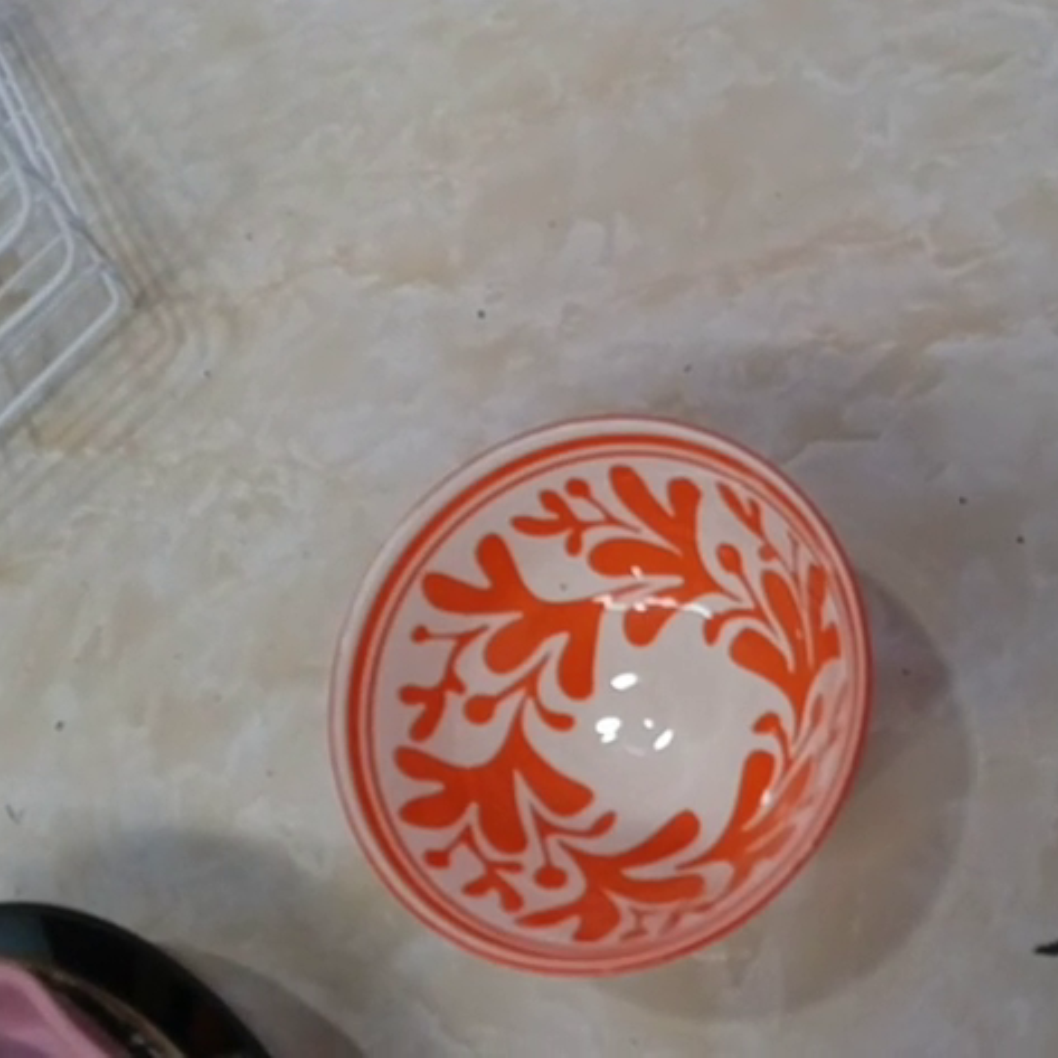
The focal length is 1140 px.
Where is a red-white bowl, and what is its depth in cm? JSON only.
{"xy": [605, 687], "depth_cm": 26.9}
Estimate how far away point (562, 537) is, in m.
0.266
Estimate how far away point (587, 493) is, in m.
0.257
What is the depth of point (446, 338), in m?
0.339
